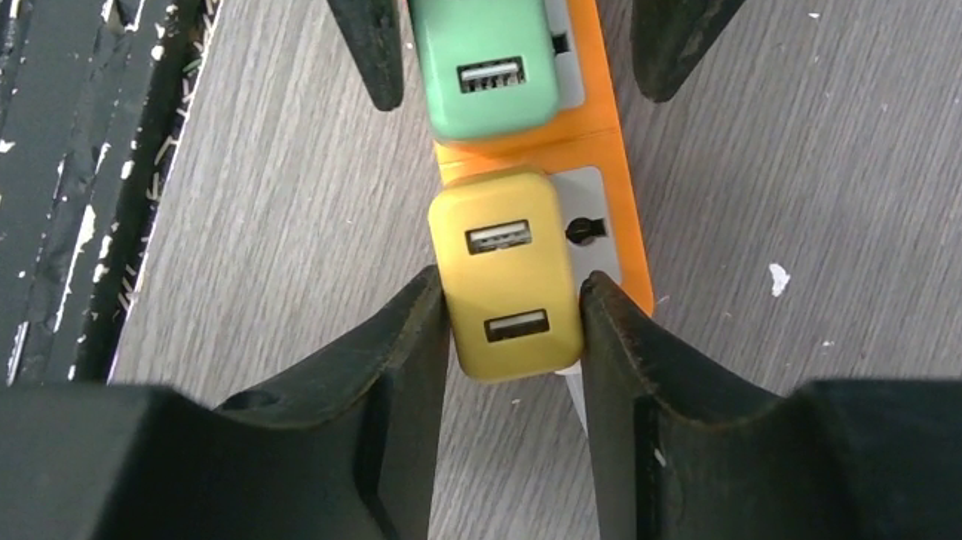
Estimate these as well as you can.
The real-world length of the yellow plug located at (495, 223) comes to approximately 4.1 centimeters.
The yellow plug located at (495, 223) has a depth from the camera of 12.4 centimeters.
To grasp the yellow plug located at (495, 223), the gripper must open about 2.5 centimeters.
